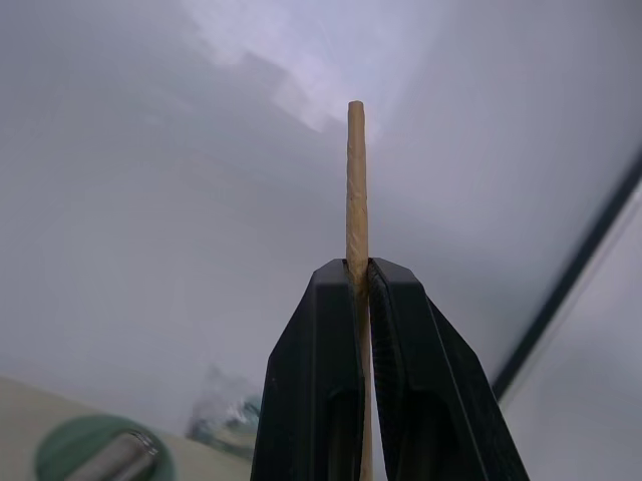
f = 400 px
(1) Need depth of the spot at column 352, row 147 from the camera. Roughly is fine. Use a full sentence.
Solution: The spot at column 352, row 147 lies at roughly 11 cm from the camera.
(2) Depth-wise, the spot at column 410, row 366 or the spot at column 198, row 414: which comes first? Use a full sentence.
Solution: Of the spot at column 410, row 366 and the spot at column 198, row 414, the camera is closer to the spot at column 410, row 366.
(3) In this picture, how far from the camera is the spot at column 217, row 398? Roughly is fine. Use a full sentence.
Solution: From the lens, the spot at column 217, row 398 is about 55 cm away.
(4) Between the spot at column 124, row 455 and the spot at column 273, row 377, how far is it? Roughly is fine. Use a full sentence.
Solution: Between the spot at column 273, row 377 and the spot at column 124, row 455, the distance is 44 cm.
(5) Estimate the true distance between the spot at column 217, row 398 and the spot at column 198, row 414. Roughly is fine. Use a full sentence.
Solution: The 3D distance between the spot at column 217, row 398 and the spot at column 198, row 414 comes to 3 cm.
(6) What's the range from the camera to the spot at column 124, row 455? Roughly is fine. Use a full sentence.
Solution: The camera sees the spot at column 124, row 455 at a depth of 41 cm.
(7) Tell me the distance from the viewpoint to the spot at column 365, row 253. Roughly is fine. Use a full sentence.
Solution: The spot at column 365, row 253 lies at roughly 10 cm from the camera.
(8) How far from the camera would you say the spot at column 273, row 377 is? Roughly is fine. Use a full sentence.
Solution: Seen from the camera, the spot at column 273, row 377 lies at a depth of 6 cm.
